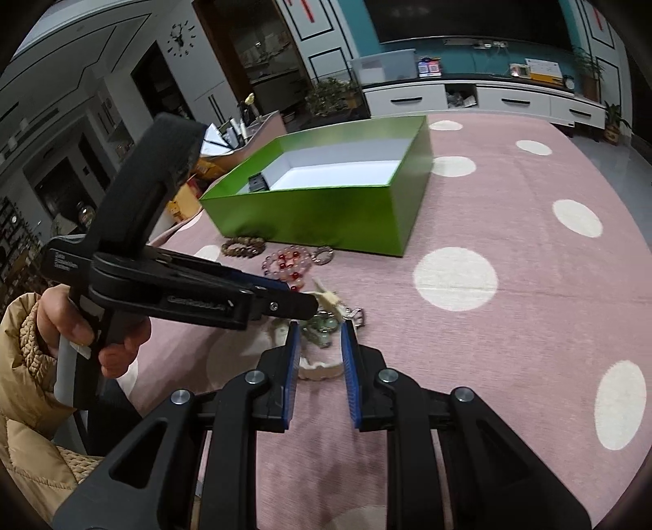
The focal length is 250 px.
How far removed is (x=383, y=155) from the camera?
0.358 meters

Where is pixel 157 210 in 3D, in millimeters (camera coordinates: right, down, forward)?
(-87, -28, 109)

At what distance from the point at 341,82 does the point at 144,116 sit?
304.3 cm

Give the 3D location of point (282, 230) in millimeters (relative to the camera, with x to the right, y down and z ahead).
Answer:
(-44, -38, 277)

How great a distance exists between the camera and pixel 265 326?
0.217 m

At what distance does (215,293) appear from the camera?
0.105m

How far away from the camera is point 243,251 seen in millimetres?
305

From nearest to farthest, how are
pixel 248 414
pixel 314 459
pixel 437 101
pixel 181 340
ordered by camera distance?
1. pixel 248 414
2. pixel 314 459
3. pixel 181 340
4. pixel 437 101

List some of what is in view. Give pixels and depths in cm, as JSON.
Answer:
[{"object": "watch", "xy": [322, 369], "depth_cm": 16.0}]

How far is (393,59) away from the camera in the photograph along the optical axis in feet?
4.153

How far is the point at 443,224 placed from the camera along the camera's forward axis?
0.761 feet

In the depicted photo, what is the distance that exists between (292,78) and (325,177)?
3.885 meters

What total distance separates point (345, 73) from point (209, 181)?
185.0cm

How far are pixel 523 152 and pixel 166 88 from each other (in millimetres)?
4729

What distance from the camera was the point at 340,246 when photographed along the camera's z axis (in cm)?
25.2

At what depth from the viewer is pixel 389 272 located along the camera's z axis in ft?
0.703

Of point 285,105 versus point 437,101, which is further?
point 285,105

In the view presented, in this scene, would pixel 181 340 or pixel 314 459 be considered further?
pixel 181 340
